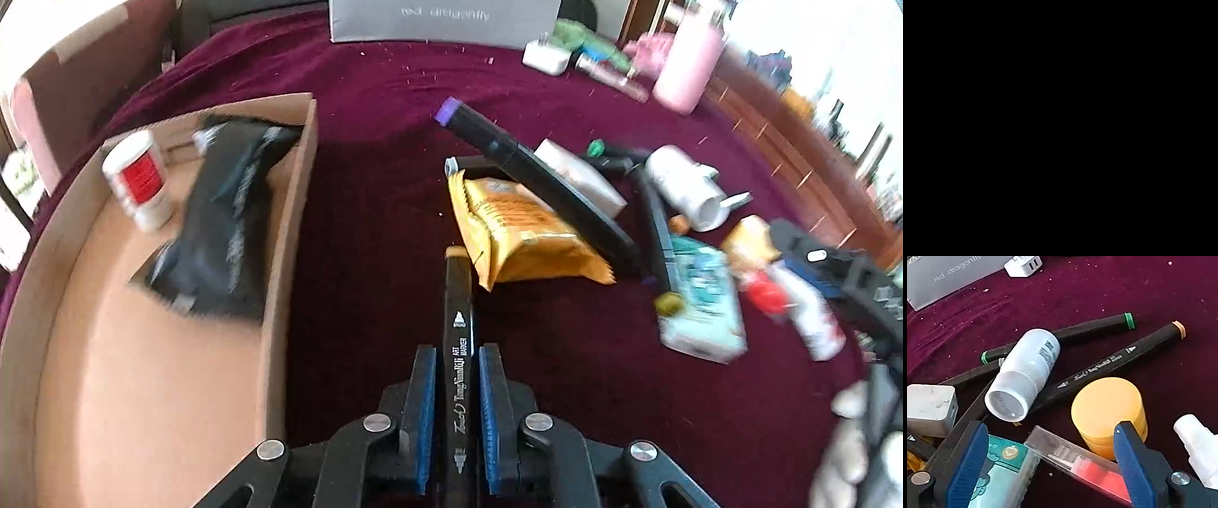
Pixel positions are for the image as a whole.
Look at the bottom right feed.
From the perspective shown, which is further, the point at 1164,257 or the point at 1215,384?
the point at 1164,257

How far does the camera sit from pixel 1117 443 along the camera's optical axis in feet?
0.37

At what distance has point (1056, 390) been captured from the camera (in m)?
0.18

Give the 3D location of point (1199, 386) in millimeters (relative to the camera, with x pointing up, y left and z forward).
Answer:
(-4, -90, 158)

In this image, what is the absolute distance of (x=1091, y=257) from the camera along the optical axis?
1.084 feet

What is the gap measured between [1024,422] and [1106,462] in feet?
0.26

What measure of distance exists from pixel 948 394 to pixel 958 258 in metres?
0.29

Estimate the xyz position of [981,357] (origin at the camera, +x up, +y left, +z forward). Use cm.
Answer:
(2.6, 8.5, 26.9)

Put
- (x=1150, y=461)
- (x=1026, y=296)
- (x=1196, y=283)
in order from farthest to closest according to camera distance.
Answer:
(x=1026, y=296) → (x=1196, y=283) → (x=1150, y=461)

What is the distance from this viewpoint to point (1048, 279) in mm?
331

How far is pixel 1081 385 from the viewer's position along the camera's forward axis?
0.18m

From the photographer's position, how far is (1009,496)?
13.9 centimetres

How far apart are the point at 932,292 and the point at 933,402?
0.32 meters

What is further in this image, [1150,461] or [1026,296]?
[1026,296]

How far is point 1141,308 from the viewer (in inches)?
8.90

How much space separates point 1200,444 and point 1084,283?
0.23 metres

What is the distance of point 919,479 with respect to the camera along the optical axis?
0.238 ft
